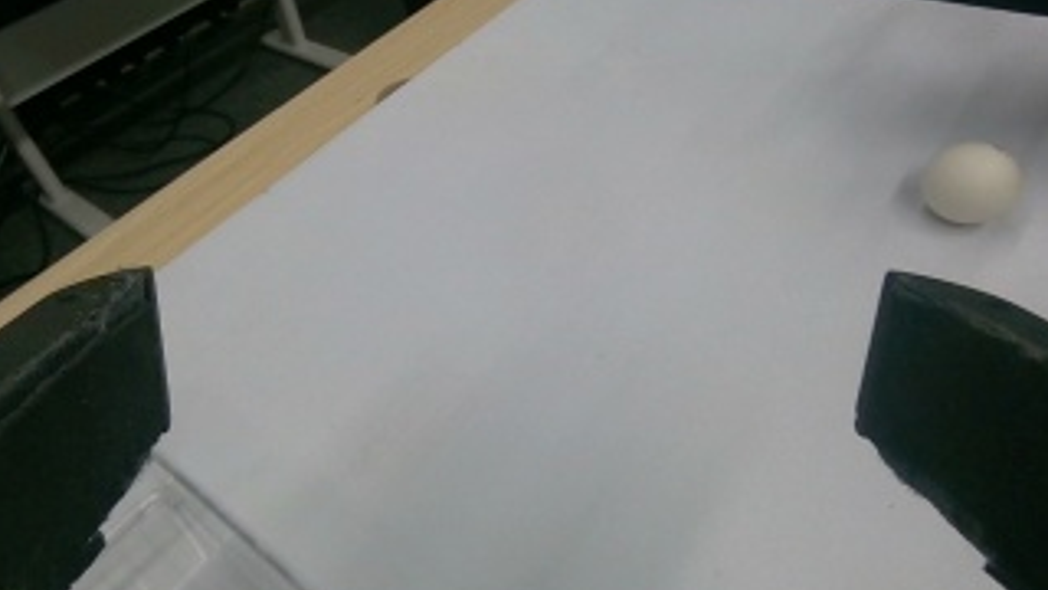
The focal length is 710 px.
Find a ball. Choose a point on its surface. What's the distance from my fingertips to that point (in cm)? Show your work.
Where the fingertips would meet: at (509, 293), depth ≈ 11.4 cm
Ball: at (974, 185), depth ≈ 33.7 cm
Forward = object depth - fingertip depth = 33.7 - 11.4 = 22.3 cm
Right of the fingertips ≈ 24.1 cm
Down from the fingertips ≈ -3.7 cm
Straight-line distance = √(forward² + right² + down²) = √(22.3² + 24.1² + (-3.7)²) = 33.0 cm
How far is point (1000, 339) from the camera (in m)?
0.069
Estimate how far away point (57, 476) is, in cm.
6.3
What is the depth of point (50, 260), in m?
1.532
